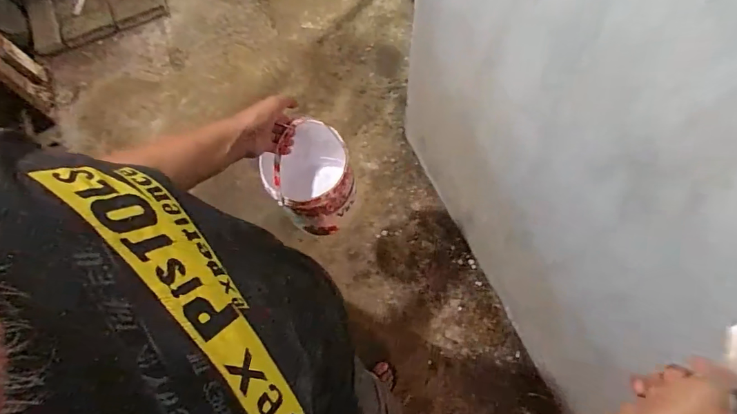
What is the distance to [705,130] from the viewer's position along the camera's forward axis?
18.77 inches

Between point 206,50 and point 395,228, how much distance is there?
4.010 feet

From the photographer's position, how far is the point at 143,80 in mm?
1946

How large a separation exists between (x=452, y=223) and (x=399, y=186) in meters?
0.236

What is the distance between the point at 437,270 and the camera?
1491mm

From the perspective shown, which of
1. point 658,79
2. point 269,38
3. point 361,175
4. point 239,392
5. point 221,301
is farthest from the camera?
point 269,38

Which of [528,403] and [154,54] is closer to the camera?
[528,403]

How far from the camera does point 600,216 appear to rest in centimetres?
71.3

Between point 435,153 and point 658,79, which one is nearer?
point 658,79

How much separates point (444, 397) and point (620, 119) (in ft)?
3.580

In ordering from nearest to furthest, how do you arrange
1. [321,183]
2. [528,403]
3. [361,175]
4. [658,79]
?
[658,79] < [321,183] < [528,403] < [361,175]

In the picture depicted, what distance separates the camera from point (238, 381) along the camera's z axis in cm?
26.1

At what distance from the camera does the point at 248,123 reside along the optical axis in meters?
0.634

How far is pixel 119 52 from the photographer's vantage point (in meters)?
2.053

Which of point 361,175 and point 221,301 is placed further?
point 361,175

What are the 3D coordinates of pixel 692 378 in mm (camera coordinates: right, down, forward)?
(287, 152, 393)

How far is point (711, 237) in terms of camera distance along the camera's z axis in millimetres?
521

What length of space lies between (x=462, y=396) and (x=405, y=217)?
0.606m

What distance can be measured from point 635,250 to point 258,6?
77.57 inches

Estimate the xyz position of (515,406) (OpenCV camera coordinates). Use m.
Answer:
(0.441, 0.597, 1.327)

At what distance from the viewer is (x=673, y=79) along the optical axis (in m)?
0.496

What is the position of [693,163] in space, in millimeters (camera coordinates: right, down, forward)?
(371, -49, 507)

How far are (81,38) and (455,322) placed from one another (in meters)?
2.096
